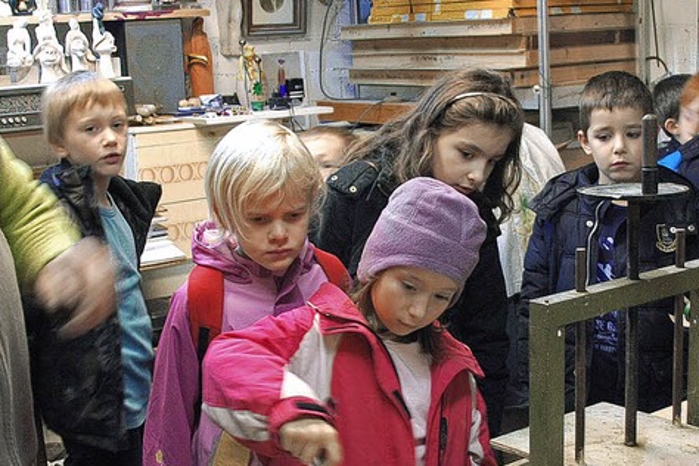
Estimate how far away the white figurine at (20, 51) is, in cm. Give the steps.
Edge pixels: (20, 20), (20, 83)
Real span ≈ 26.3 cm
Span in the image = 83 − 20 = 63 px
Focal length ≈ 1010 px
Depth = focal length × real span / span in the image = 1010 × 26.3 / 63 = 421.6 cm
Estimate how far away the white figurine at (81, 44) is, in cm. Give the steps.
Edge pixels: (71, 18), (88, 70)
Real span ≈ 24.0 cm
Span in the image = √((88 − 71)² + (70 − 18)²) = 55 px
Depth = focal length × real span / span in the image = 1010 × 24.0 / 55 = 440.7 cm
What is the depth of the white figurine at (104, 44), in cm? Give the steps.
Edge pixels: (93, 10), (107, 77)
Real span ≈ 30.5 cm
Span in the image = √((107 − 93)² + (77 − 10)²) = 68 px
Depth = focal length × real span / span in the image = 1010 × 30.5 / 68 = 453.0 cm
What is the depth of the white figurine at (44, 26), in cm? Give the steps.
Edge pixels: (38, 8), (45, 41)
Real span ≈ 14.5 cm
Span in the image = √((45 − 38)² + (41 − 8)²) = 34 px
Depth = focal length × real span / span in the image = 1010 × 14.5 / 34 = 430.7 cm
